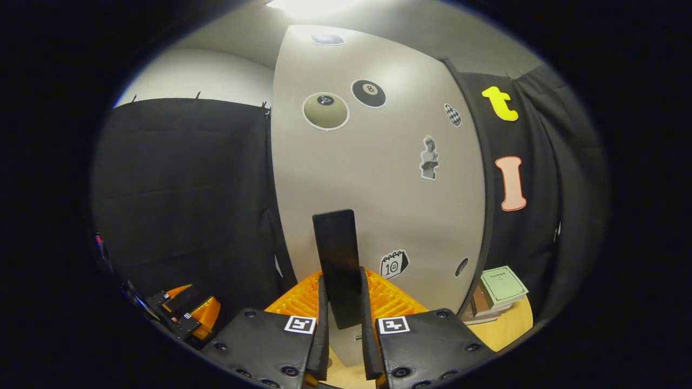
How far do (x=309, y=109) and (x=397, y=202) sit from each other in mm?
157

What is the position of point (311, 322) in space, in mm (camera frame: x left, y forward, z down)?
(18, 65, 72)

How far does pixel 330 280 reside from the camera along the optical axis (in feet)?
0.418

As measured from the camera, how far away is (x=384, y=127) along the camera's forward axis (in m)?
0.193

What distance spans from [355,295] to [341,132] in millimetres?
185

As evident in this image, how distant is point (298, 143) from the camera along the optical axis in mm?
155

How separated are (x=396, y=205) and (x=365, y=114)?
12.9 centimetres

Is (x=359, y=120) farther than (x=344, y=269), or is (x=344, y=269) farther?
(x=359, y=120)

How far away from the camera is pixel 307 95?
15.5cm

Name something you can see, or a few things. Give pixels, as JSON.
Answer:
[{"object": "door handle", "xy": [337, 253]}]

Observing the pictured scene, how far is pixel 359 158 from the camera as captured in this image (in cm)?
18.0

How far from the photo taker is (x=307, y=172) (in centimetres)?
16.0

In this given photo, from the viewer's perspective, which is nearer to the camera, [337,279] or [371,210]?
[337,279]

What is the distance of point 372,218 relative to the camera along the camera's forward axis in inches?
7.40

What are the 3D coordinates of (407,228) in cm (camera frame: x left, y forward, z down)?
(-7.9, 21.3, 4.5)

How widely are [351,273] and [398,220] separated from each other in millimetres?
102

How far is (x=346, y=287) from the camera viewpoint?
0.133 metres
